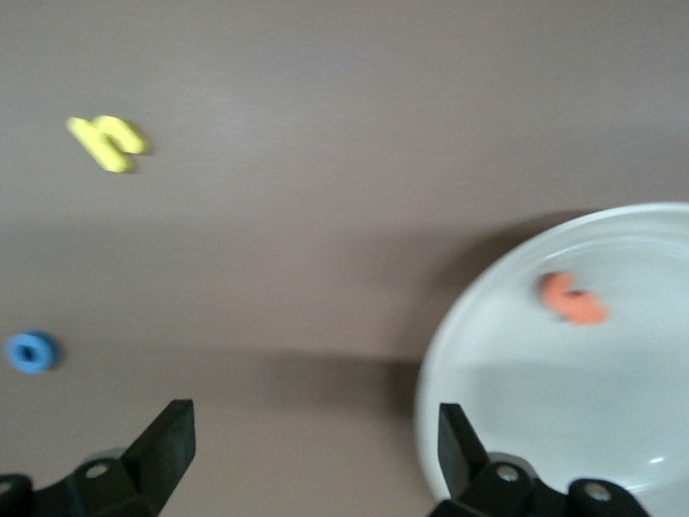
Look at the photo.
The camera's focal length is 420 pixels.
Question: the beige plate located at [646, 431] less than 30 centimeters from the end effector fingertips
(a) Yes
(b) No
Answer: a

